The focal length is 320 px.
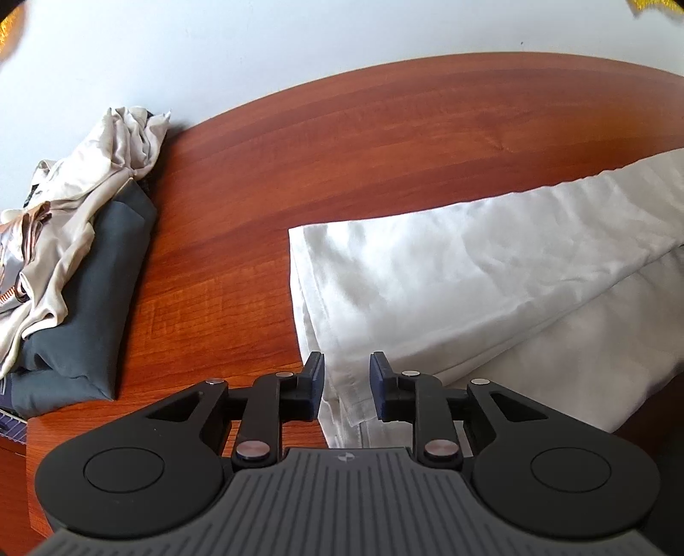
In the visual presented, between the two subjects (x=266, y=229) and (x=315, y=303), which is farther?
(x=266, y=229)

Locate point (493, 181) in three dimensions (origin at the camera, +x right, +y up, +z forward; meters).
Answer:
(0.141, 0.100, 0.283)

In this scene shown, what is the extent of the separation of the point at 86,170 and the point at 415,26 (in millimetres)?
577

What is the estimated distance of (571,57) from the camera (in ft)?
1.498

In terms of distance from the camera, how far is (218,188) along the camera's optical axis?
1.209 ft

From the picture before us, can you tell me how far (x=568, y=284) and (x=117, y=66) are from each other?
0.734 meters

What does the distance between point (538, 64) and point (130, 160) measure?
0.736m

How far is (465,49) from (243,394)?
0.684 m

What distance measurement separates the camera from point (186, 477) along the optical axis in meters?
0.047

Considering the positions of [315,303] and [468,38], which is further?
[468,38]

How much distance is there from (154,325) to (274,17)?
507 millimetres

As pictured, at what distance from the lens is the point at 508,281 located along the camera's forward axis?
22.4 centimetres

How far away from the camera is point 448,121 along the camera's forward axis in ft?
1.162

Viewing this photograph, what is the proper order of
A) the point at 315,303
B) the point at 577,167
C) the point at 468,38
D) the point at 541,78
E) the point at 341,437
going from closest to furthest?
the point at 341,437
the point at 315,303
the point at 577,167
the point at 541,78
the point at 468,38

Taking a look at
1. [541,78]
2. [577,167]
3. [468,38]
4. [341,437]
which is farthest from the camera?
[468,38]

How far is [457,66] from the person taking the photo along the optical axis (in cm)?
45.0

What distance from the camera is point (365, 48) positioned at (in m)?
0.468

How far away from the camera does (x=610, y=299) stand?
19.3 cm

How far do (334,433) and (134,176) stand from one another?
0.427 meters

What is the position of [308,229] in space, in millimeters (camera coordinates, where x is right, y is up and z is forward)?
(-37, 47, 275)

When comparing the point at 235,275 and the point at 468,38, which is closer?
the point at 235,275

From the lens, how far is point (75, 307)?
21.4 cm

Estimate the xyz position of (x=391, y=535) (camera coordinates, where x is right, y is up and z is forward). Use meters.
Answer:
(0.006, -0.039, 0.038)
